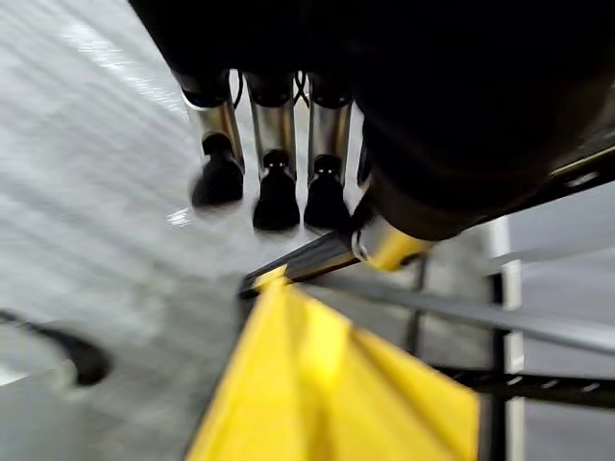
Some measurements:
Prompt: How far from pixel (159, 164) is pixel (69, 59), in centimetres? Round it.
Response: about 26 centimetres

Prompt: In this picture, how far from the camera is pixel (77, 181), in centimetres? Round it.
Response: about 49 centimetres

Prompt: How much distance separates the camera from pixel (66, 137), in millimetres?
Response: about 502 millimetres

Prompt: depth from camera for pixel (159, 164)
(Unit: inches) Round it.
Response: about 23 inches

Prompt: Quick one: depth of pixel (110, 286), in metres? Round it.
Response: about 0.47 metres

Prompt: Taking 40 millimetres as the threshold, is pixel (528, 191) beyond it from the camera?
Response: yes

